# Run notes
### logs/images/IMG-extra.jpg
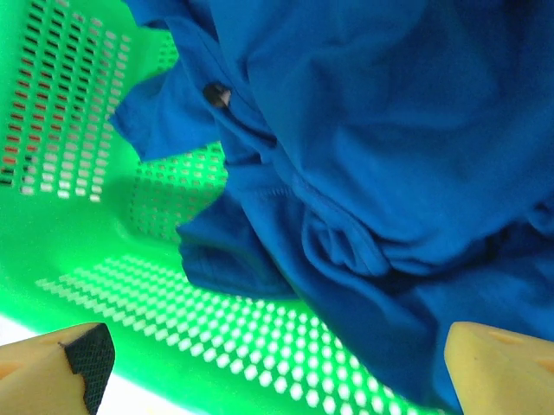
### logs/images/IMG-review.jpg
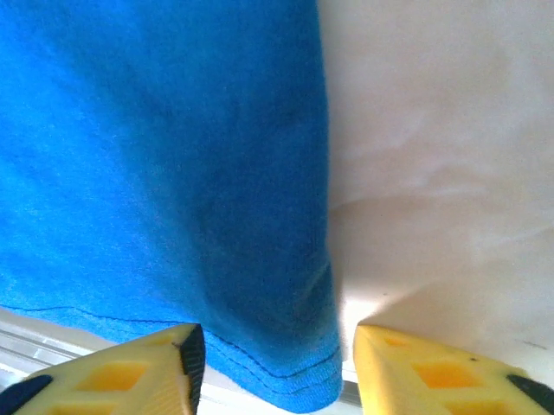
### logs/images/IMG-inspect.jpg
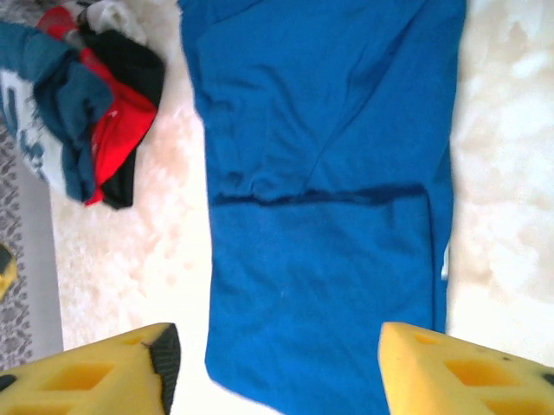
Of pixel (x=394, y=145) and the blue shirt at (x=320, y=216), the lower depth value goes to pixel (x=394, y=145).
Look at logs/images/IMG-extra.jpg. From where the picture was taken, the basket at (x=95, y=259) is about 0.25 m away.
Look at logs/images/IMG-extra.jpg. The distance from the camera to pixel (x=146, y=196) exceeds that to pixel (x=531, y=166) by 0.13 m.
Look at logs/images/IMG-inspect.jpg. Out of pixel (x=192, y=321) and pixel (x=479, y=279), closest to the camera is pixel (x=479, y=279).
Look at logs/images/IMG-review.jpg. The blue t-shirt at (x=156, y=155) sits 0.08 m from the camera.
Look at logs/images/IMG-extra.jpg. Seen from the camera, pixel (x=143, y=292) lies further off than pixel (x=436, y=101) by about 0.05 m.
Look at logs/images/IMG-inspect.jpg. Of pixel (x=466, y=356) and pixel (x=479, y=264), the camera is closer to pixel (x=466, y=356).
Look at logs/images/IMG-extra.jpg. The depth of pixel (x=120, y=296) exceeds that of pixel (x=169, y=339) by 0.03 m.
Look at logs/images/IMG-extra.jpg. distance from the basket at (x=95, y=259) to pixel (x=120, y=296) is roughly 0.06 m
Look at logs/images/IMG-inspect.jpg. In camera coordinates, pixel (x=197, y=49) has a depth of 0.34 m.
